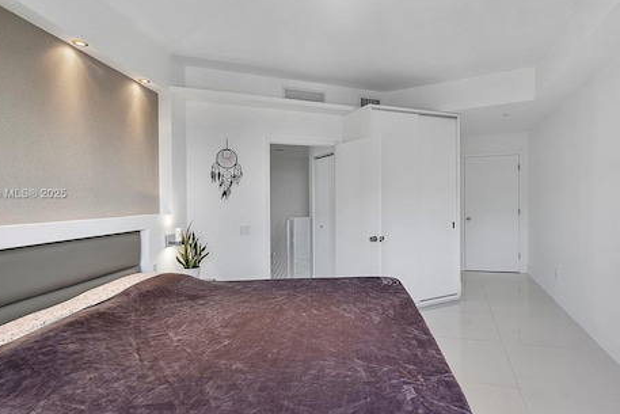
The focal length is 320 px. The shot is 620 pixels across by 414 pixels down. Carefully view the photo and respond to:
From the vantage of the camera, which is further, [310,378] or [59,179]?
[59,179]

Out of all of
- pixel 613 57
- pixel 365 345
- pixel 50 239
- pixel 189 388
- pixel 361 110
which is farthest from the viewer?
pixel 361 110

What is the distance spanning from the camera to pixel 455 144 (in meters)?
3.61

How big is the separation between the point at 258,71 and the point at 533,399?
3492 mm

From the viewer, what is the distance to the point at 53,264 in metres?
1.79

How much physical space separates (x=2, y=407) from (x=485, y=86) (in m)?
4.15

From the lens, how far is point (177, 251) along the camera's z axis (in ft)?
10.2

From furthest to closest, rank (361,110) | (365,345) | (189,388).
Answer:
1. (361,110)
2. (365,345)
3. (189,388)

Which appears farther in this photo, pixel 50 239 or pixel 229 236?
pixel 229 236

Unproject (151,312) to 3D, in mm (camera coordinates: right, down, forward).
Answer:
(-788, 526, 1697)

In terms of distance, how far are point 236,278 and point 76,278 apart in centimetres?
169

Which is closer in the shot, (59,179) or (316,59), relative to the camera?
(59,179)

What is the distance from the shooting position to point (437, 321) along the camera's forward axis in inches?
125

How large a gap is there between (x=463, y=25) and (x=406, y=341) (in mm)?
2349

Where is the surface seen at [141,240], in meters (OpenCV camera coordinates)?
(-1.30, 0.26, 2.63)

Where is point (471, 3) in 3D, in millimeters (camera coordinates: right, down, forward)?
(1106, -1389, 2094)

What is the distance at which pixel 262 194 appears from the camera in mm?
3545

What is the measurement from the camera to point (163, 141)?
9.73ft

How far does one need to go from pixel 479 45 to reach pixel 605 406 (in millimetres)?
2737

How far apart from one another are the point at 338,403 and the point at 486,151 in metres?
4.97

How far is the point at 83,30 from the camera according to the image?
1965 mm

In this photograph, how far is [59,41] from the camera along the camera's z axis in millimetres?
1918

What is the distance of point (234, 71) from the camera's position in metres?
3.34
